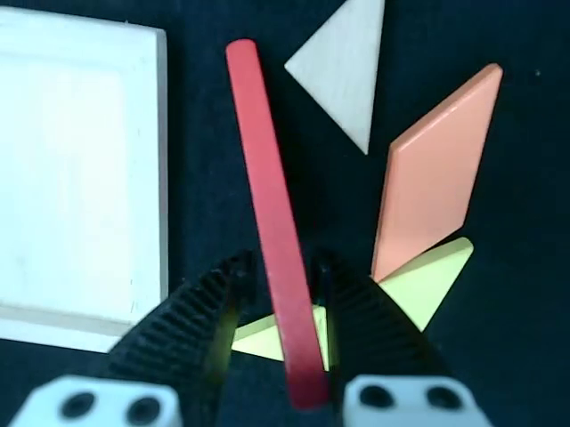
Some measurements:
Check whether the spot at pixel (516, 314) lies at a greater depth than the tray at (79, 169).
Yes
